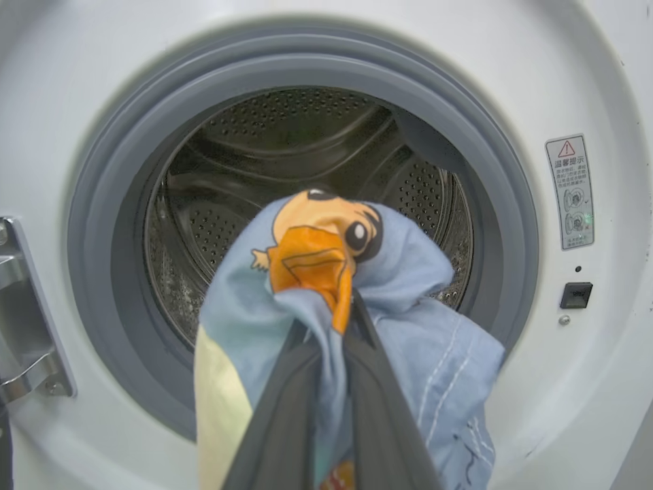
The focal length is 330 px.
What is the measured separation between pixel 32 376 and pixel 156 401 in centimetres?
8.5

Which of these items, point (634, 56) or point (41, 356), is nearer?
point (634, 56)

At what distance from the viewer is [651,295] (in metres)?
0.234

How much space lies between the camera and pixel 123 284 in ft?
0.812

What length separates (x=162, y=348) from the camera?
302mm

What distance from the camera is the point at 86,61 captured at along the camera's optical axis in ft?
0.586

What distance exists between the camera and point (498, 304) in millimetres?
256

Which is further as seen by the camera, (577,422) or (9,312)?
(577,422)

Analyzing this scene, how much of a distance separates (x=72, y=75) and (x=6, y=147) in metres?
0.061

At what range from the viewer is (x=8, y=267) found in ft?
0.688

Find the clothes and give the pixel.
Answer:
(409, 340)

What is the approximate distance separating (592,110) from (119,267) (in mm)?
333

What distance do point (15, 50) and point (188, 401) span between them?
0.267 metres

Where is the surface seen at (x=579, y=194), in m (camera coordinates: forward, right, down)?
(0.222, 0.176, -0.035)

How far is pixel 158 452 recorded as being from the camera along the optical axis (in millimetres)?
285

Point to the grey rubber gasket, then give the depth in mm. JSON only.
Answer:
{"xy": [111, 204], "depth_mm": 207}

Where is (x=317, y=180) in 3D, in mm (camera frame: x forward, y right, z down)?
(564, -16, -109)

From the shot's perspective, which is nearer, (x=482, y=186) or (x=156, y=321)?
(x=482, y=186)

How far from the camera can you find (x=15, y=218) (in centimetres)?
20.8
